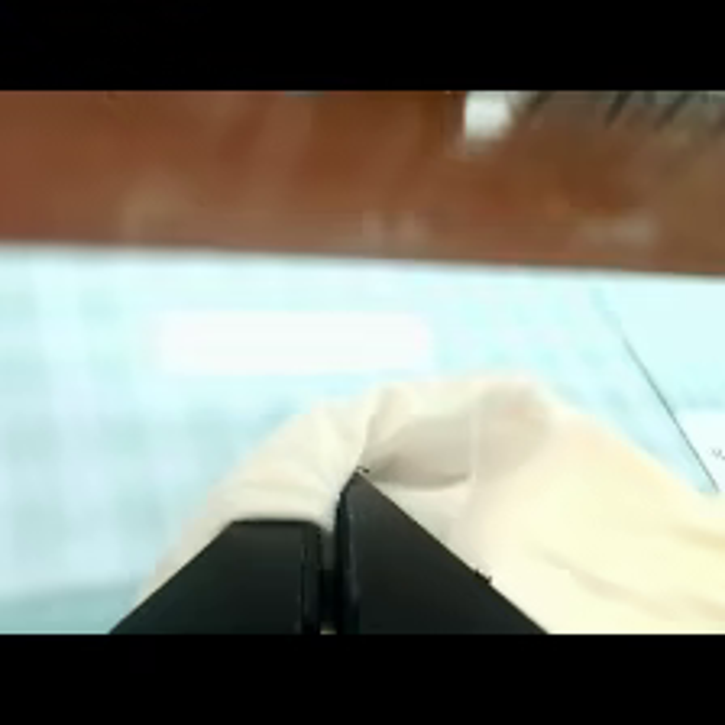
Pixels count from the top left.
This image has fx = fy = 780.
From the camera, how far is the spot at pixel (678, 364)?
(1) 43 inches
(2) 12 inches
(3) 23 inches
1
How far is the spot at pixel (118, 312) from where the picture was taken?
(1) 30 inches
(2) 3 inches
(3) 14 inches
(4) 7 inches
1
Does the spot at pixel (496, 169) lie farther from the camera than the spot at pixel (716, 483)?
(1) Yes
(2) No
1
